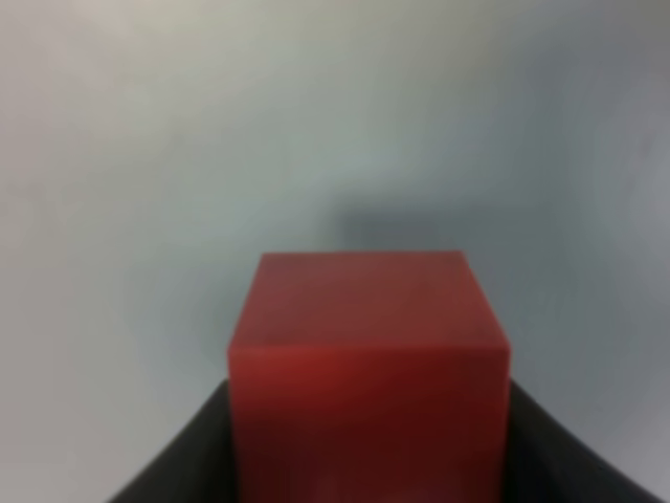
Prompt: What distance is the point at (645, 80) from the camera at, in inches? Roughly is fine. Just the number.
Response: 6

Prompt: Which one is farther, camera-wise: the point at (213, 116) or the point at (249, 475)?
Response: point at (213, 116)

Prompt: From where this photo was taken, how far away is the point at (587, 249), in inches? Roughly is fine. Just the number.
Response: 7

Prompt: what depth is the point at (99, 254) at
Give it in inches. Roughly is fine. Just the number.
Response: 6

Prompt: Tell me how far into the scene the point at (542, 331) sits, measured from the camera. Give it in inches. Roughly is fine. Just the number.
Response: 7

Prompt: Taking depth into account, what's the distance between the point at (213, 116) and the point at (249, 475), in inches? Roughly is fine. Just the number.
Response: 3

